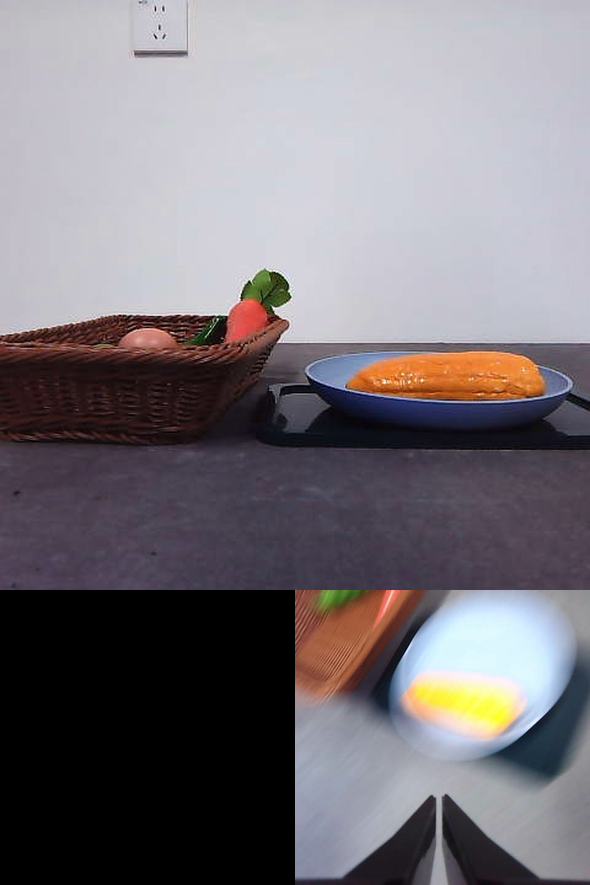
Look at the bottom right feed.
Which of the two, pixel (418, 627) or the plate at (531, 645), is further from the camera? Pixel (418, 627).
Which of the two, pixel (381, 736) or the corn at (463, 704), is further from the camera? Pixel (381, 736).
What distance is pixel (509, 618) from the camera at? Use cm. 36.6 cm.
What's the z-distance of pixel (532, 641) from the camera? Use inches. 13.8 in.
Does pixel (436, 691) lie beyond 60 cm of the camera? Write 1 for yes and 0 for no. 0
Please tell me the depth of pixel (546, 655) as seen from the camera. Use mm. 334 mm.
